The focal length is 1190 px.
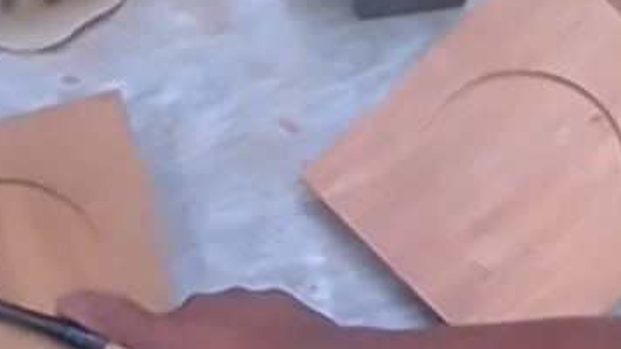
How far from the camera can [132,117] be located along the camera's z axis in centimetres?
69.6

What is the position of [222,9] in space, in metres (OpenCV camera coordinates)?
(-0.051, -0.097, 0.715)

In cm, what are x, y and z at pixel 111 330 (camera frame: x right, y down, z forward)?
(-9.8, 7.8, 60.7)

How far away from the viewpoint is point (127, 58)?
0.71 metres

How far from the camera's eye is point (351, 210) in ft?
2.12

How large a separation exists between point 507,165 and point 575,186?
0.04 metres

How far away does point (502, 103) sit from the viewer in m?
0.66

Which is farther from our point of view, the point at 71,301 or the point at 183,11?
the point at 183,11

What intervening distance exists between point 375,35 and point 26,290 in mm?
240

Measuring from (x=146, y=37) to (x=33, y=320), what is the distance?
18.0 cm

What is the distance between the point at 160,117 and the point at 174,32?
53 mm

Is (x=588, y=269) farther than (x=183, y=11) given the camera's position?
No

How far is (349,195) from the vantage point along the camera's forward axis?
2.126 ft

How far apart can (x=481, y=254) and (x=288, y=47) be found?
172 millimetres

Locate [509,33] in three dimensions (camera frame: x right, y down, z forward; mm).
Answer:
(111, -79, 661)

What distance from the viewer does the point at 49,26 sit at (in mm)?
720

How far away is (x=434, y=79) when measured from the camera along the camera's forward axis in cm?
66.2

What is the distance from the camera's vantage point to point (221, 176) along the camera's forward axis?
68.6 cm

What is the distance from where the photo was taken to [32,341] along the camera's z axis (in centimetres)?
63.4

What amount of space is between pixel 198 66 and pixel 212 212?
0.09 m
